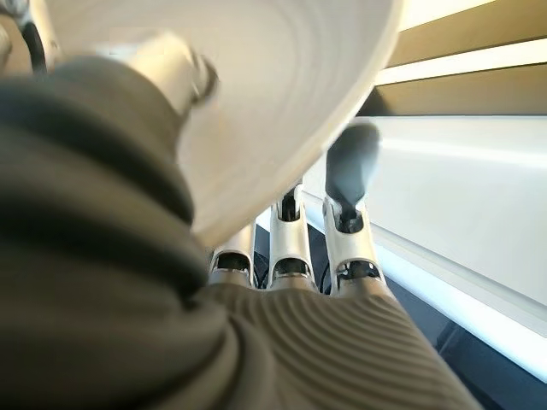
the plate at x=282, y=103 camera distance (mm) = 113
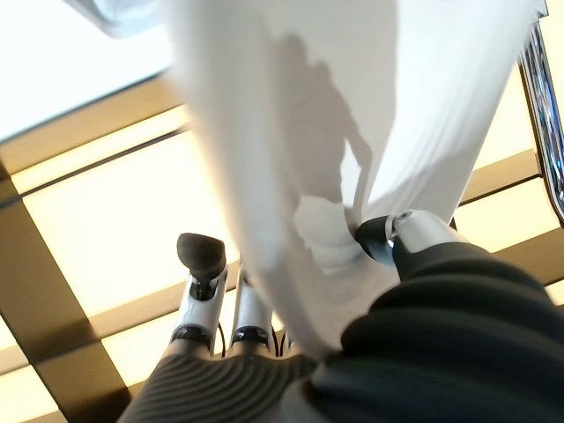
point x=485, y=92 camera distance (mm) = 128
